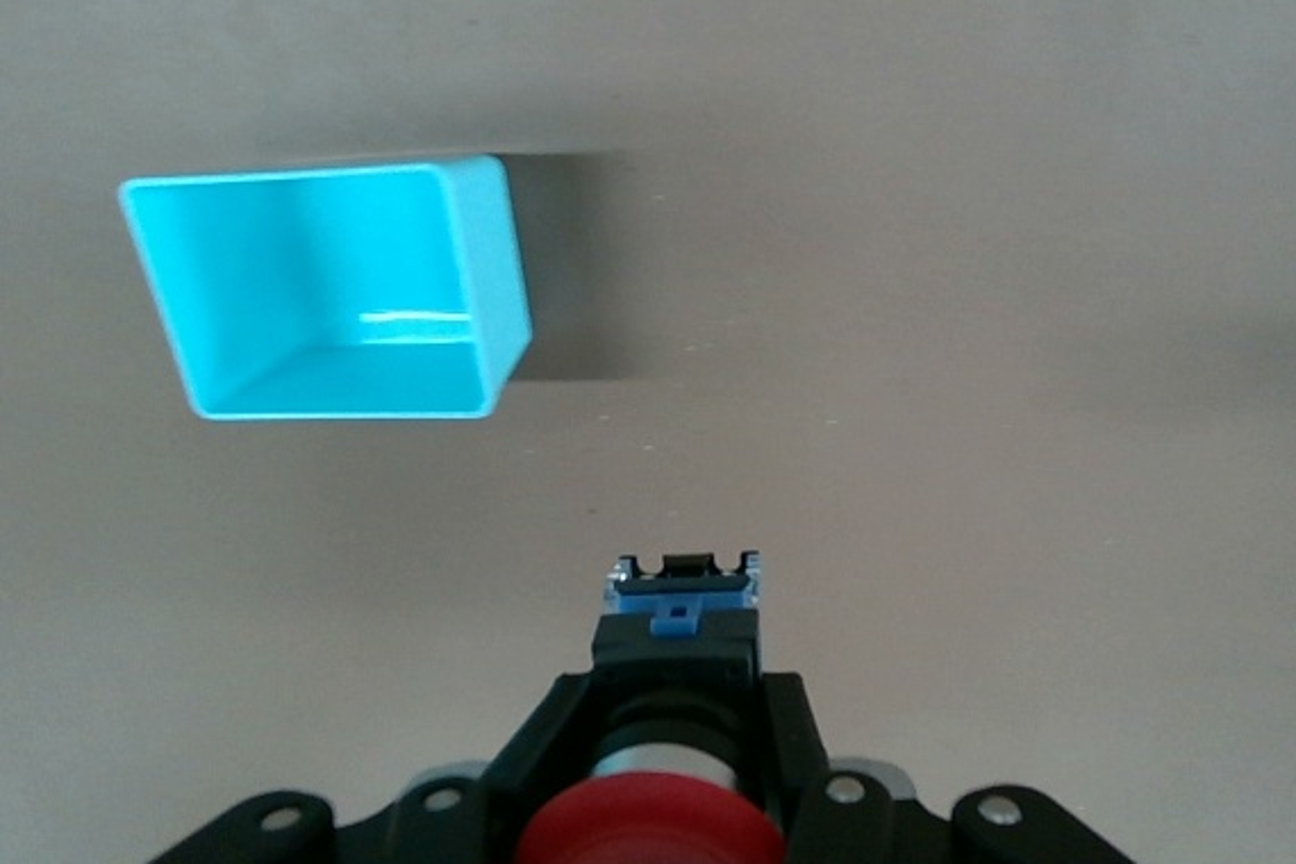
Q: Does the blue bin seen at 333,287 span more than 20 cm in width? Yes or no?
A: No
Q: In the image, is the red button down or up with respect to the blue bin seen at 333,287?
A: Down
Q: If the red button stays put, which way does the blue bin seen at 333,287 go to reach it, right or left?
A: Right
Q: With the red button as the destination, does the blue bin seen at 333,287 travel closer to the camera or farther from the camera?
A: Closer
